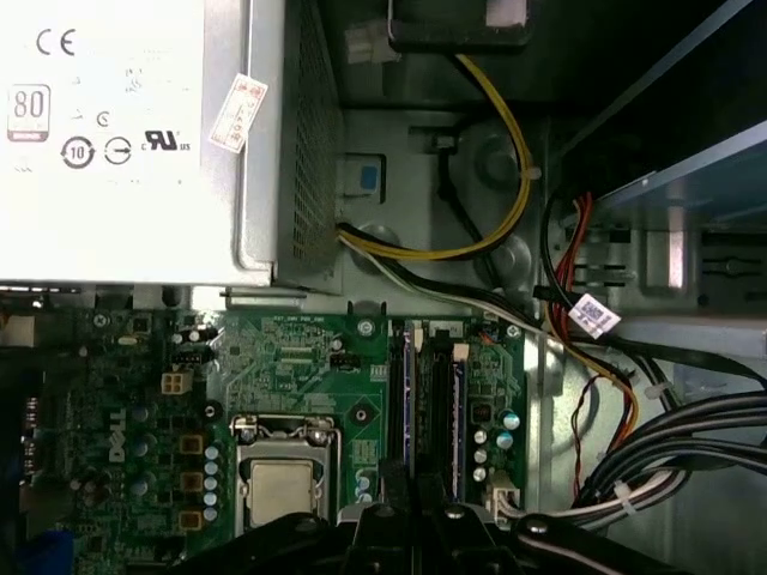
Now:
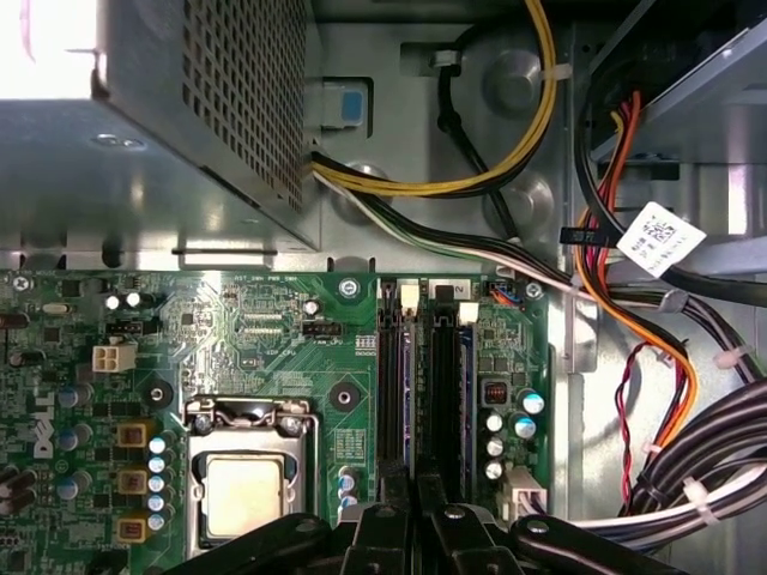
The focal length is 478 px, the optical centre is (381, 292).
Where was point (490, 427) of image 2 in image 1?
[477, 440]
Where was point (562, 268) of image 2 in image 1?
[536, 314]
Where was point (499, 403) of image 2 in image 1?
[484, 420]
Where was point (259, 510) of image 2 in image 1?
[293, 505]
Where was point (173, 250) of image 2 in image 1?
[221, 293]
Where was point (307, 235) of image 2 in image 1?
[335, 288]
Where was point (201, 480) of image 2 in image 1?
[246, 481]
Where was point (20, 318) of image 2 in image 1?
[99, 348]
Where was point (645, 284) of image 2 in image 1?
hidden
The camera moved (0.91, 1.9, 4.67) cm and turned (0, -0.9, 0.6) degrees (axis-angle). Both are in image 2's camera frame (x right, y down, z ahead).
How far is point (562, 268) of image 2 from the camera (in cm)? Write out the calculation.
In image 1: (536, 314)
Lens distortion: small
Without the rotation = (536, 314) rotated by (0, 0.9, -0.6) degrees = (545, 312)
Shift in y = 312 - 268 = 44 px
Pixels from centre = 312 - 292 = 20 px
Depth = (focal length × move down - pixels from centre × move ahead) / shift = (478 × 1.9 - 20 × 4.67) / 44 = (908.2 - 93.4) / 44 = 814.8 / 44 = 18.5 cm
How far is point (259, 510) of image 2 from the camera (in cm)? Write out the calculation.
In image 1: (293, 505)
Lens distortion: small
Without the rotation = (293, 505) rotated by (0, 0.9, -0.6) degrees = (303, 505)
Shift in x = 303 - 259 = 44 px
Pixels from centre = 303 - 381 = -78 px
Depth = (focal length × move right - pixels from centre × move ahead) / shift = (478 × 0.91 - (-78) × 4.67) / 44 = (434.98 - (-364.26)) / 44 = 799.24 / 44 = 18.2 cm
